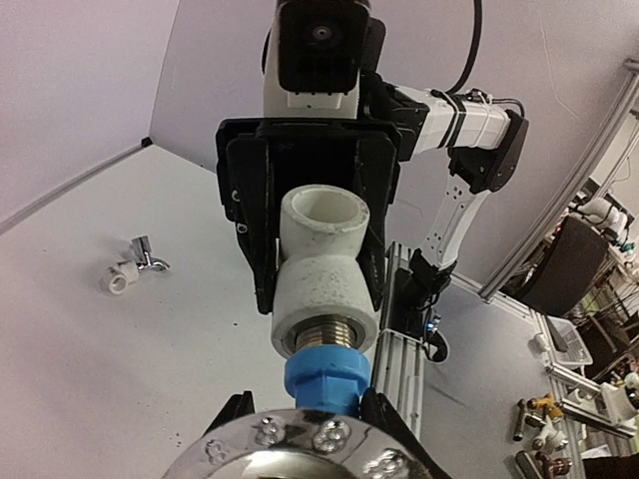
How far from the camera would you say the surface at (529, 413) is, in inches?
roughly 21.2 in
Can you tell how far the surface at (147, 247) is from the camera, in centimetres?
roughly 52.1 cm
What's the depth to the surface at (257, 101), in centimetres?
roughly 76.2 cm
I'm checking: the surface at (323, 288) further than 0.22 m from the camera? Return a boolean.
false
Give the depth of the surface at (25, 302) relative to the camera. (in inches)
roughly 15.1 in
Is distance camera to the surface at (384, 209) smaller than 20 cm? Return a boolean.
true
